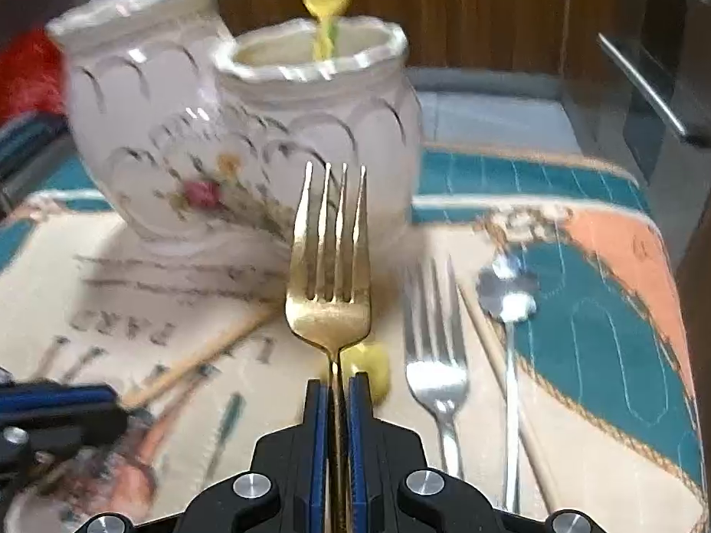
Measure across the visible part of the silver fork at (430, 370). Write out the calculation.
True size: about 2.4 cm
Endpoints: (406, 373), (467, 367)
Apparent size = sqrt((467 - 406)^2 + (373 - 367)^2) = 61 px
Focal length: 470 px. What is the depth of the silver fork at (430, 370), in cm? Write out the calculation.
Depth = focal length * true size / apparent size = 470 * 2.4 / 61 = 18.5 cm
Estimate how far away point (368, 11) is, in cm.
139.2
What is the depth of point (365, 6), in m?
1.383
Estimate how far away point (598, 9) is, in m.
0.917
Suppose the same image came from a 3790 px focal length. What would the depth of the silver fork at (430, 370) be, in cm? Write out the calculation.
Depth = focal length * true size / apparent size = 3790 * 2.4 / 61 = 149.1 cm
